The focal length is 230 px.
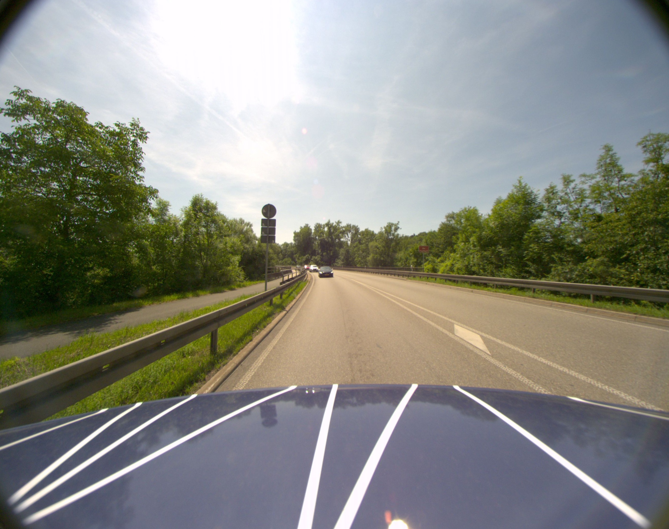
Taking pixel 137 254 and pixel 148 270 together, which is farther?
pixel 148 270

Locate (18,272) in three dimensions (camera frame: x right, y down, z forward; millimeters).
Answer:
(-10897, 183, 8083)

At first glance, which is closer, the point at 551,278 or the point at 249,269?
the point at 551,278

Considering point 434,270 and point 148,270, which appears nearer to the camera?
point 148,270

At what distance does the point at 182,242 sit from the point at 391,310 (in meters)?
11.6

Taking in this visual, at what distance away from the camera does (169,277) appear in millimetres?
11590

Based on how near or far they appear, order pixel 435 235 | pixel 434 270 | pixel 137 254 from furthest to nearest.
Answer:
1. pixel 435 235
2. pixel 434 270
3. pixel 137 254

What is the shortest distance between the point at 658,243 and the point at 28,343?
17835mm

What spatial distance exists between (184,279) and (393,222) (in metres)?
44.9

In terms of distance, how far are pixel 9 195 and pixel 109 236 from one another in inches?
104

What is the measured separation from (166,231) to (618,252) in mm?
18466

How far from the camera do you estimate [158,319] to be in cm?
718

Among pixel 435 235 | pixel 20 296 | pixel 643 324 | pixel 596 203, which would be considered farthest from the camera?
pixel 435 235

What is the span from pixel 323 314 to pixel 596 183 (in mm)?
15428

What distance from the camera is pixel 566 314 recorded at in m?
6.97

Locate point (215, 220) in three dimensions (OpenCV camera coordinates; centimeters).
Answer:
(-724, -279, 1415)

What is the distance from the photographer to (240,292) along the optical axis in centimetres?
1350

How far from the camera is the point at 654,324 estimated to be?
5.41m

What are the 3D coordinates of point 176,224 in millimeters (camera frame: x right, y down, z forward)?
(-8002, -2161, 11787)

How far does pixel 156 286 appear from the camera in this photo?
37.5 feet

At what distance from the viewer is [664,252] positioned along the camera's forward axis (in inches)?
289

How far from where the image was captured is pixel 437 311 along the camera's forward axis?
800cm

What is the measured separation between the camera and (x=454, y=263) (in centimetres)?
1999
